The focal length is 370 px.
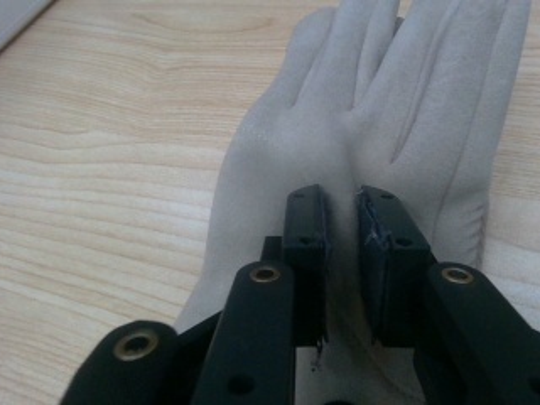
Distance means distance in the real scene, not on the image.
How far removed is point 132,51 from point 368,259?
0.20m

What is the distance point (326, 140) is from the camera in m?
0.09

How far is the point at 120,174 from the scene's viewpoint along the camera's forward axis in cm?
17.0

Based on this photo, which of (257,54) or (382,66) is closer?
(382,66)

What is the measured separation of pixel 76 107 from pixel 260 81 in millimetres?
99

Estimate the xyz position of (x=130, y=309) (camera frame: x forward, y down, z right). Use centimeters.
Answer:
(13.4, 3.8, -4.9)

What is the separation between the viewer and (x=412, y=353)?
7.4cm

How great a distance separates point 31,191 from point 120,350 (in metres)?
0.15

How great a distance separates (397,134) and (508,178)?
0.213 feet

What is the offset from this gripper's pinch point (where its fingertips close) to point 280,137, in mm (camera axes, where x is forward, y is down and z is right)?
(-14, -24, -16)

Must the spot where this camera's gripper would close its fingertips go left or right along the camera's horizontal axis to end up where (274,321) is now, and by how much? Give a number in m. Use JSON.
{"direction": "left", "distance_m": 0.018}

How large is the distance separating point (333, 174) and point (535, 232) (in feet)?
0.26

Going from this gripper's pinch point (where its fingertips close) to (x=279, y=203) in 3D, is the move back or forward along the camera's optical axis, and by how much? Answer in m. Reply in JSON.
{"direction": "back", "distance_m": 0.018}

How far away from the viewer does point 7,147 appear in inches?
7.72

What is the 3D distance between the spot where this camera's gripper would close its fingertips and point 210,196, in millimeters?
61

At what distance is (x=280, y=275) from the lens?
0.07 m

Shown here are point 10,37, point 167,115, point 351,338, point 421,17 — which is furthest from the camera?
point 10,37

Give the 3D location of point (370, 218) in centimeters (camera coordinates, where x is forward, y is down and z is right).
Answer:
(8.1, 0.4, 2.3)

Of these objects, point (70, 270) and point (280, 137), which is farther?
point (70, 270)

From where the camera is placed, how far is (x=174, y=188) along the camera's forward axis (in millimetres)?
159

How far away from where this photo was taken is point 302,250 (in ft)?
0.23

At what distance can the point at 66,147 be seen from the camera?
187 millimetres

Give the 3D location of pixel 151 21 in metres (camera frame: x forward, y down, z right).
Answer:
(0.233, -0.112, -0.073)

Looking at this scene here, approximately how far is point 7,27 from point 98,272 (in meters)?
0.20

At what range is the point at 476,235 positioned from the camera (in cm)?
9.5

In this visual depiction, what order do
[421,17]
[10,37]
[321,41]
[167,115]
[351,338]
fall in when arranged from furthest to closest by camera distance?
[10,37]
[167,115]
[321,41]
[421,17]
[351,338]

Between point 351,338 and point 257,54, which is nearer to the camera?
point 351,338
